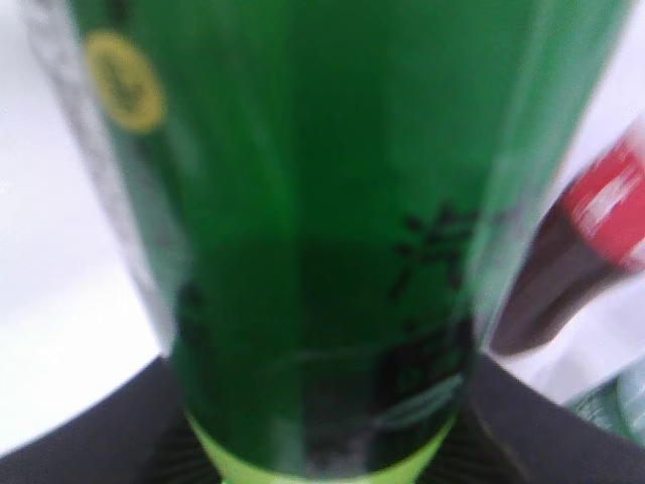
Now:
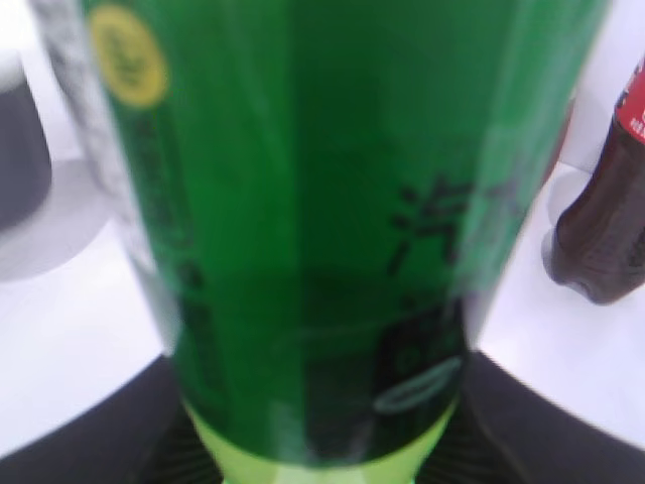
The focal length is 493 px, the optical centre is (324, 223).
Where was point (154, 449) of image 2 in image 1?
on the gripper
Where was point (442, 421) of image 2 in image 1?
on the gripper
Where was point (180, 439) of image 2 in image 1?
on the gripper
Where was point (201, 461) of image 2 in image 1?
on the gripper
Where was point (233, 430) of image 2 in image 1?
on the gripper
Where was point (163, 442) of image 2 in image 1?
on the gripper
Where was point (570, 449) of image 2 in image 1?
on the gripper
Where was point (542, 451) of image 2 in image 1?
on the gripper
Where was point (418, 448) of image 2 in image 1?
moved
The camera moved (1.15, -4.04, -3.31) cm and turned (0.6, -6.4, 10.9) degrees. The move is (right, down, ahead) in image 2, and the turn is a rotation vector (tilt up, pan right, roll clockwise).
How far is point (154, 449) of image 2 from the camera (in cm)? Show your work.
Match in image 1: it moves with the camera, so can't triangulate
Estimated depth ≈ 6.2 cm
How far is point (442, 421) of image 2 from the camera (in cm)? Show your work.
Match in image 1: it moves with the camera, so can't triangulate
Estimated depth ≈ 7.6 cm
